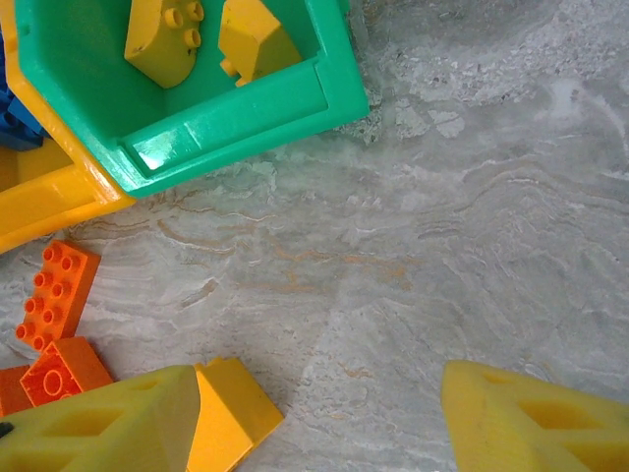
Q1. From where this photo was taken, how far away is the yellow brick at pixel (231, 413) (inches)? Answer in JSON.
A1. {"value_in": 6.1}

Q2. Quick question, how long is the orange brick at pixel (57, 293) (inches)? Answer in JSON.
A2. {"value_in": 2.5}

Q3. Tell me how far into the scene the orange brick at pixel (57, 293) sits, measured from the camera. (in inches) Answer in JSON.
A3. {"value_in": 8.6}

